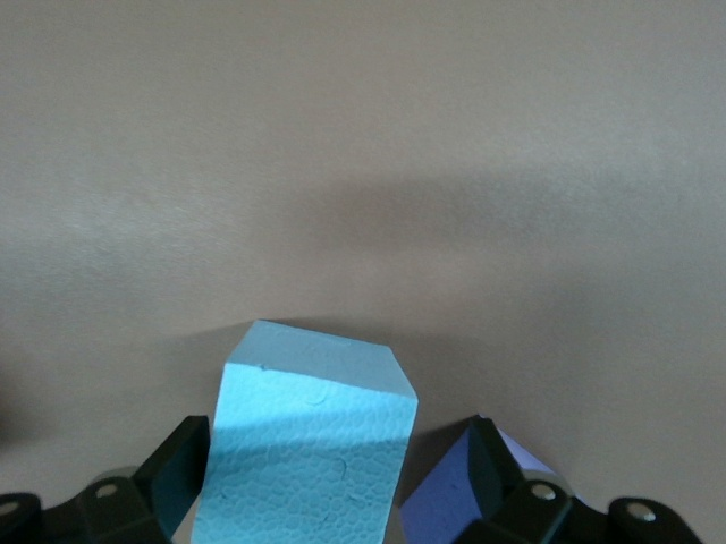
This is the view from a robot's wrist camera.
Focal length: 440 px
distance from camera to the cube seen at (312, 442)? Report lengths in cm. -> Depth: 13.3 cm.
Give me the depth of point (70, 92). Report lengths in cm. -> 17.2 cm or so.
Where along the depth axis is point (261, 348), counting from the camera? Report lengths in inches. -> Its depth is about 5.8 in.
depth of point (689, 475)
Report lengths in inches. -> Its depth is about 8.6 in.
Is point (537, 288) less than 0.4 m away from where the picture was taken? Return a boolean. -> True
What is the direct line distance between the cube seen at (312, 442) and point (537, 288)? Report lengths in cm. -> About 12.3 cm.
